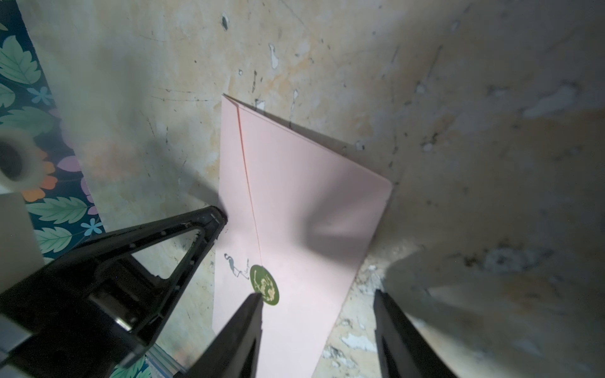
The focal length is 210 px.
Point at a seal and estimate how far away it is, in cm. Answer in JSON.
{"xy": [265, 284], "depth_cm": 14.9}
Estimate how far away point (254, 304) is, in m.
0.093
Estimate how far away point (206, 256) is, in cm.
18.9
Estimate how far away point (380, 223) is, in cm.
9.1
